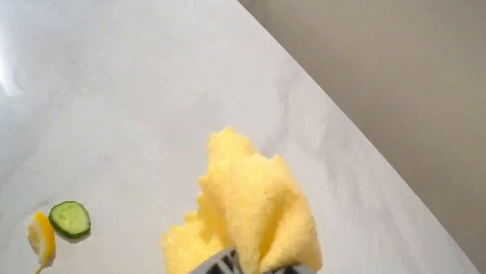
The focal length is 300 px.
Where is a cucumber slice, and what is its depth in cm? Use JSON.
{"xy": [69, 219], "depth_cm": 21.0}
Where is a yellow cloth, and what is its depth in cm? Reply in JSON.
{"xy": [253, 206], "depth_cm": 10.0}
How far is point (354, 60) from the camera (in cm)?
88.7
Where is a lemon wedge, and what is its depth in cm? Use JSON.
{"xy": [42, 234], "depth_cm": 18.8}
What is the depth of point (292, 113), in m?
0.586
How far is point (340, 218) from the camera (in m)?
0.446
